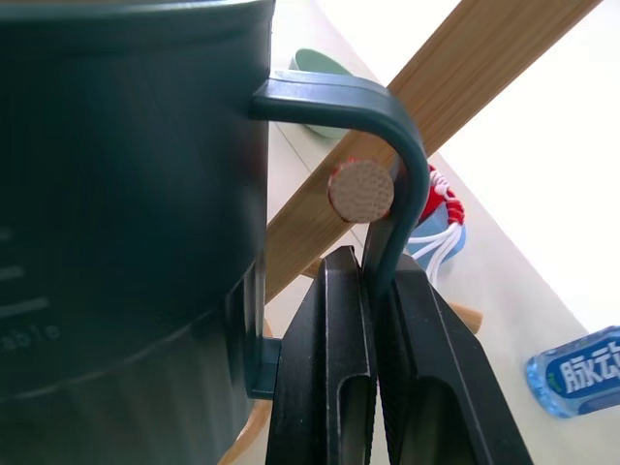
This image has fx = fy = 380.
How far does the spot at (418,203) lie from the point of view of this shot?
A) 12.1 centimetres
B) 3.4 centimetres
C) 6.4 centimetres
C) 6.4 centimetres

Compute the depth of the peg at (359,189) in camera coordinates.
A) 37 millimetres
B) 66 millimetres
B) 66 millimetres

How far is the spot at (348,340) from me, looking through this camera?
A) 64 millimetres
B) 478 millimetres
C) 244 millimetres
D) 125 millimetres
A) 64 millimetres

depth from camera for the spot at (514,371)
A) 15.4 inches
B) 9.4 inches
A) 15.4 inches

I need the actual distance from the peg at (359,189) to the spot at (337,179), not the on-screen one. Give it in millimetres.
4 millimetres

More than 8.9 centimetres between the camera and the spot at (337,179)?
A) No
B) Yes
A) No

